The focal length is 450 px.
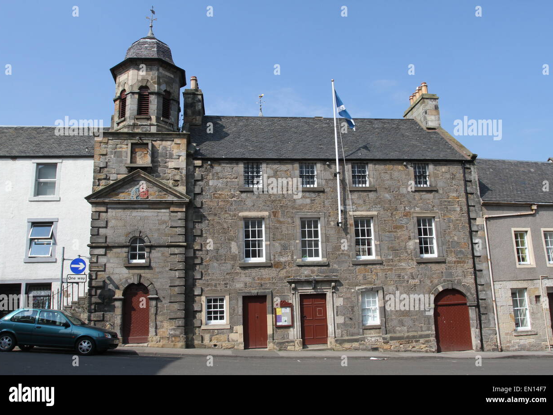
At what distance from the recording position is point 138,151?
18.5 m

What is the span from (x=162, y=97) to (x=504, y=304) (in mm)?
17539

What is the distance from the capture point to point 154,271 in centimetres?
1736

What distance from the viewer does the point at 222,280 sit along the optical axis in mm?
18068

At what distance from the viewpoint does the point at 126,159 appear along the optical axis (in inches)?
720

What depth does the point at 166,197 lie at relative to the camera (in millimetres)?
17980

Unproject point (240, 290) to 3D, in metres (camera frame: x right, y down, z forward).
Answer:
(-1.46, 3.35, 18.05)

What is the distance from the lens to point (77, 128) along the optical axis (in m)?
23.5

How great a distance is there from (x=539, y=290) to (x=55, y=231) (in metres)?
22.1

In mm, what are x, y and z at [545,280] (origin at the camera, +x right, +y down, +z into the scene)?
(12296, 3345, 20391)

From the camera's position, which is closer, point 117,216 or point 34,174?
point 117,216

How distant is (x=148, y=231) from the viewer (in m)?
17.7

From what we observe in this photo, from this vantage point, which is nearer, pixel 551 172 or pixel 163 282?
pixel 163 282

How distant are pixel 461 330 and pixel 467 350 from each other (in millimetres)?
804

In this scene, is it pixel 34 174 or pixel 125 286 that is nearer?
pixel 125 286

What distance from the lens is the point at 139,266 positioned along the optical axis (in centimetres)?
1728

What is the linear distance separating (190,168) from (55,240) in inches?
285

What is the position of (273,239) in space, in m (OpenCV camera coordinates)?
(-0.11, 1.35, 18.59)

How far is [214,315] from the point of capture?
1787 cm

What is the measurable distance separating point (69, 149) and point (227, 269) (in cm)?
1027

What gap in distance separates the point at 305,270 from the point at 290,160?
188 inches
